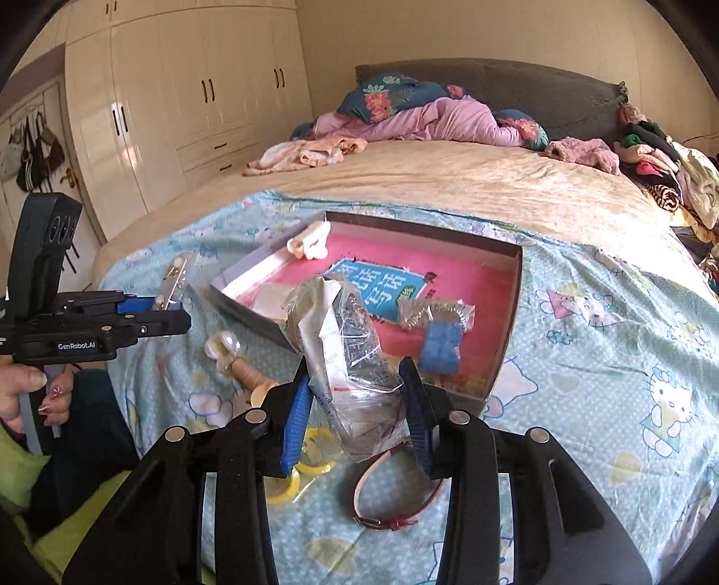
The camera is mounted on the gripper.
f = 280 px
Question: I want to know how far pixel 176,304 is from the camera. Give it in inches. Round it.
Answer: 7

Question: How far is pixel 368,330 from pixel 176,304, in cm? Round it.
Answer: 15

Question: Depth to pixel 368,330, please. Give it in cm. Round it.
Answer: 12

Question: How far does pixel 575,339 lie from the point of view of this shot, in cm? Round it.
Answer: 21

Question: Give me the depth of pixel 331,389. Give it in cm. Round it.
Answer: 11

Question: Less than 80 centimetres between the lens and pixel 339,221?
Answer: yes

